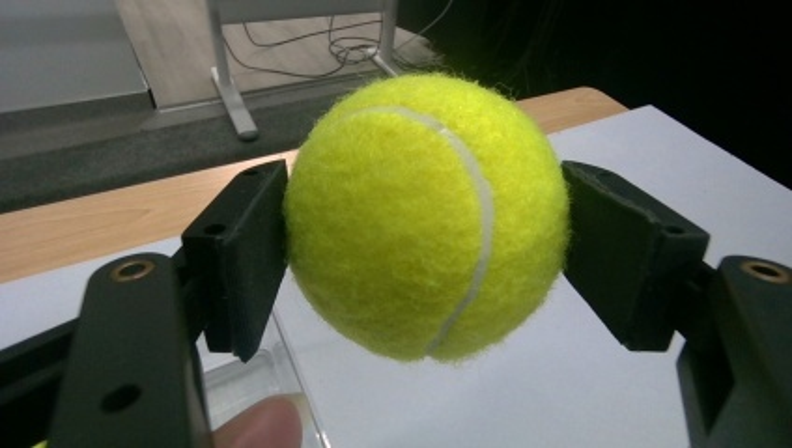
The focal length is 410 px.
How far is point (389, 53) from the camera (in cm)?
202.3
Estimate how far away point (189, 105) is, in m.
1.63
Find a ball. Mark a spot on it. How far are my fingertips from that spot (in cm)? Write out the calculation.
Where the fingertips would meet: pixel (413, 206), depth ≈ 10.8 cm
Ball: pixel (424, 219), depth ≈ 8.1 cm
Forward = object depth - fingertip depth = 8.1 - 10.8 = -2.7 cm
Right of the fingertips ≈ 0.1 cm
Down from the fingertips ≈ 0.4 cm
Straight-line distance = sqrt(forward^2 + right^2 + down^2) = sqrt((-2.7)^2 + 0.1^2 + 0.4^2) = 2.7 cm
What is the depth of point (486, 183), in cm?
8.3
